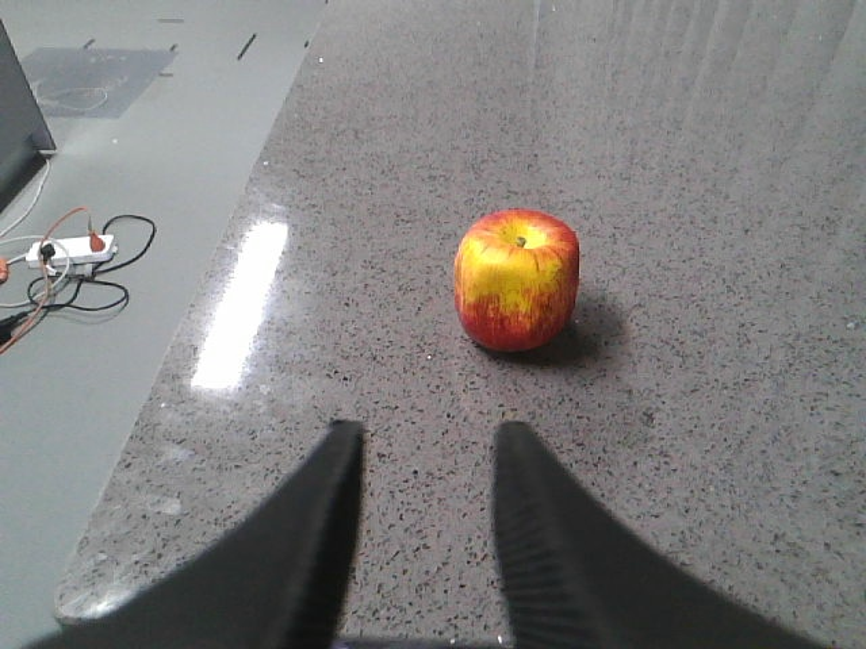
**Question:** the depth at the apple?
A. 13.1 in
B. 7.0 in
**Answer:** A

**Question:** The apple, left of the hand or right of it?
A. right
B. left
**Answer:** A

